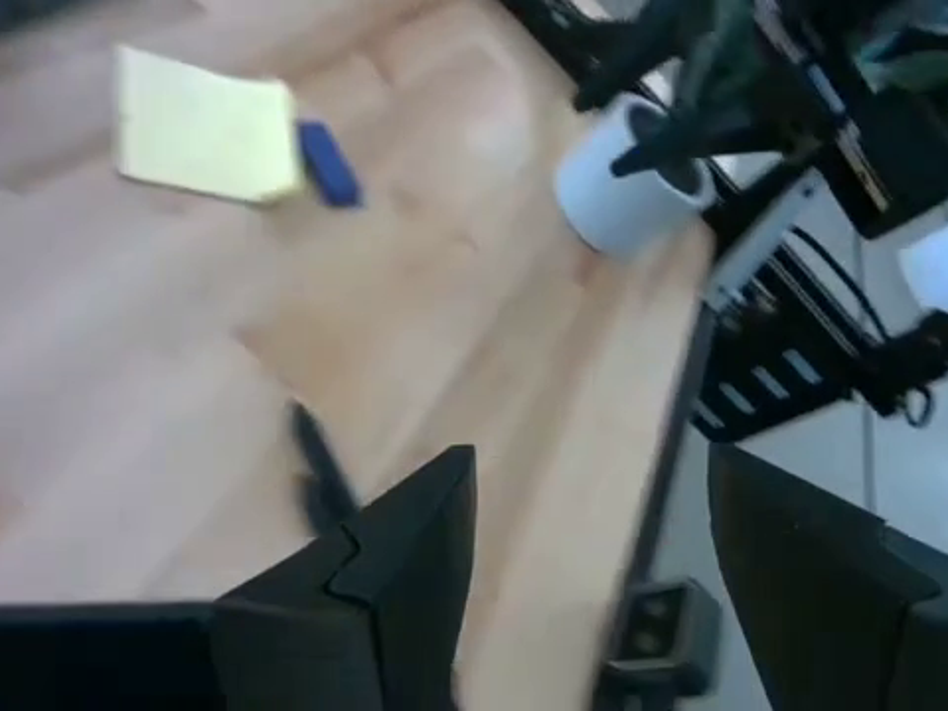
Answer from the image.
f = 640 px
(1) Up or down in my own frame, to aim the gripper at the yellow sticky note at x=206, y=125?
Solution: To aim directly at the yellow sticky note at x=206, y=125, the end effector must shift, in its own frame, up.
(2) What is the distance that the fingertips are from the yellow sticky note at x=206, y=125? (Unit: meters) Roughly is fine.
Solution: The fingertips are 0.29 meters from the yellow sticky note at x=206, y=125.
